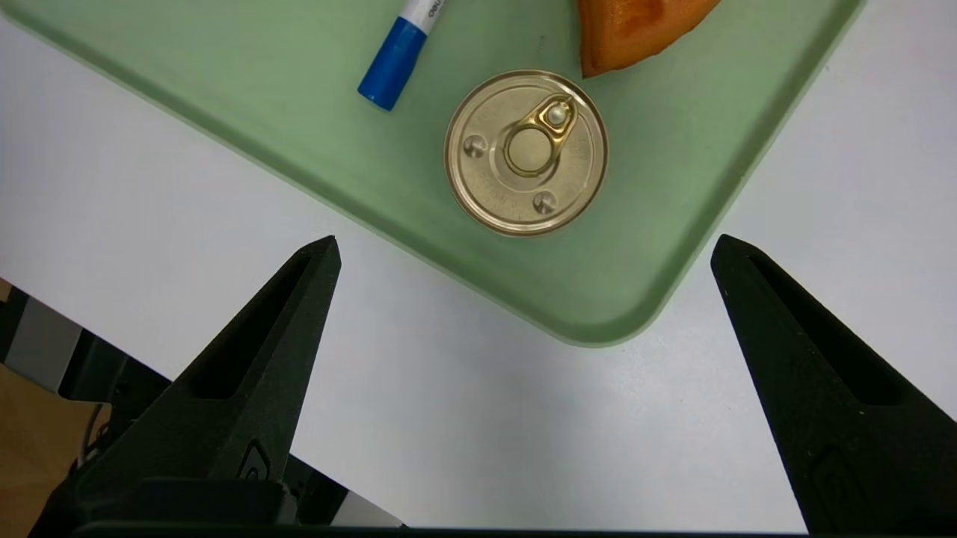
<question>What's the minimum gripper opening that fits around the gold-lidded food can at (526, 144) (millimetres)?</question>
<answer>about 65 mm</answer>
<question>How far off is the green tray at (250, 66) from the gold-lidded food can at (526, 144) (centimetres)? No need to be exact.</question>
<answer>about 15 cm</answer>
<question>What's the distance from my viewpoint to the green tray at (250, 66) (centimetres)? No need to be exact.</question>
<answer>about 24 cm</answer>
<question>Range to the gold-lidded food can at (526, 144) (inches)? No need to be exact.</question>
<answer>about 8 in</answer>
